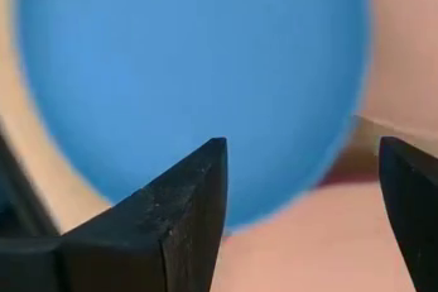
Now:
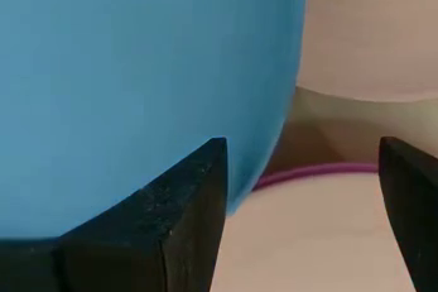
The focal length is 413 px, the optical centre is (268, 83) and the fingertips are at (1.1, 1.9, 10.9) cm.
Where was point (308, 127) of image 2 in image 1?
[367, 152]
